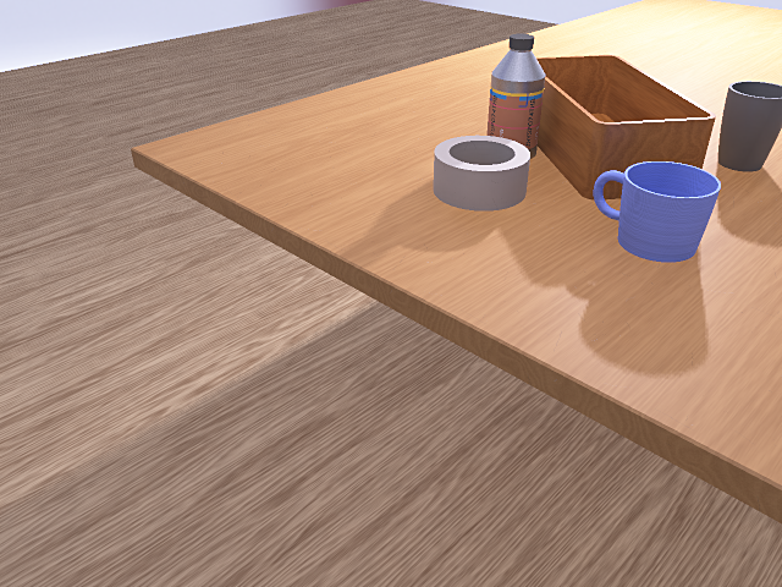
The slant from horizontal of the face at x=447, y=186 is 90°.
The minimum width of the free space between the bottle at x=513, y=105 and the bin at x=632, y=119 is 0.8cm.
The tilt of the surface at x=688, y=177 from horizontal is 87°.
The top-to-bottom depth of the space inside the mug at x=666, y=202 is 6.9cm.
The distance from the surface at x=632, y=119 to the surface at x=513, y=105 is 20.6cm.
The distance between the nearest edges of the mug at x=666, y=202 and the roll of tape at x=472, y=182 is 8.2cm.
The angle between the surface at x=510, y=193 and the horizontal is 90°.
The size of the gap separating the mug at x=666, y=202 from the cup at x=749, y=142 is 19.3cm.
